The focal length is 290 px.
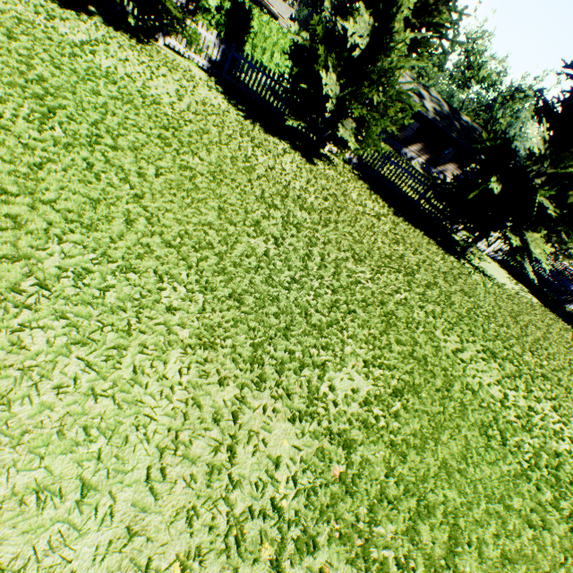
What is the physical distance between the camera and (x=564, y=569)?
311cm

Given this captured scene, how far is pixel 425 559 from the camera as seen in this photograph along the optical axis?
2467mm

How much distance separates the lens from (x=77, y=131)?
4180mm

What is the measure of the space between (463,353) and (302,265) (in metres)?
3.77

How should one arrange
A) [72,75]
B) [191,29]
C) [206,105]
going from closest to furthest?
[72,75]
[206,105]
[191,29]

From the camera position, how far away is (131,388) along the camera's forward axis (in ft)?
7.18

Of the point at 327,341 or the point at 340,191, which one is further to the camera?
the point at 340,191

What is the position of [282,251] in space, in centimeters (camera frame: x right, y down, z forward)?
(-7, -60, 482)

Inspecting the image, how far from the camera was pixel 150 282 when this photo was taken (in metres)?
3.01

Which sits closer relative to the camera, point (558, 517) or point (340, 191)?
point (558, 517)

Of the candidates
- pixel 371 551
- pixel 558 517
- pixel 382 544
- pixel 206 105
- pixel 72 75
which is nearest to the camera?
pixel 371 551

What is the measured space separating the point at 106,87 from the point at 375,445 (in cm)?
774

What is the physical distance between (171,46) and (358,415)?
45.2ft

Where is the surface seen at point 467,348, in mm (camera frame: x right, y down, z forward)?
(3626, 1245, 5730)

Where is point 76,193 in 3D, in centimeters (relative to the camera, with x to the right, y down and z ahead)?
(-245, -108, 335)

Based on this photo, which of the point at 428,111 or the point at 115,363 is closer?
the point at 115,363

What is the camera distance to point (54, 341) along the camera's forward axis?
221cm

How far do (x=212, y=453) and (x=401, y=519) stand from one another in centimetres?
180

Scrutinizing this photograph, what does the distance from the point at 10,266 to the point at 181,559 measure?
254 centimetres

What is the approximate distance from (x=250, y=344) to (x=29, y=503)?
194 cm

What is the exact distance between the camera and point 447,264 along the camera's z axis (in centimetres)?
945

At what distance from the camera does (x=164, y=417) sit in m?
2.24

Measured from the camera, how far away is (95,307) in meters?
2.56
